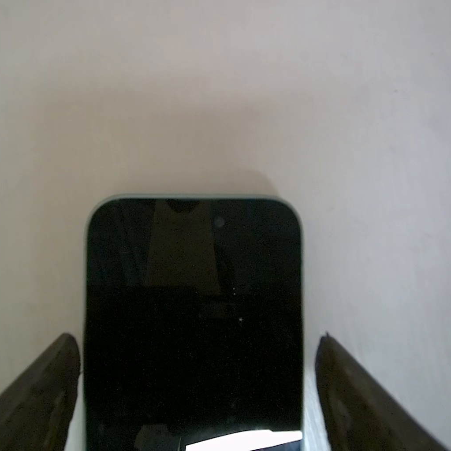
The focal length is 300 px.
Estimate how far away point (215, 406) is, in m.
0.10
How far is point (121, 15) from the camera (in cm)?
10.4
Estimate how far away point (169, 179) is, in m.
0.10
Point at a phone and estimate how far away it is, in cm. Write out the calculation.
Pixel: (191, 358)
Edges: (85, 324), (302, 324)
Apparent size = 302 − 85 = 217 px
True size ≈ 7.3 cm
Distance from the camera = focal length × true size ÷ apparent size = 300 × 7.3 ÷ 217 = 10.1 cm
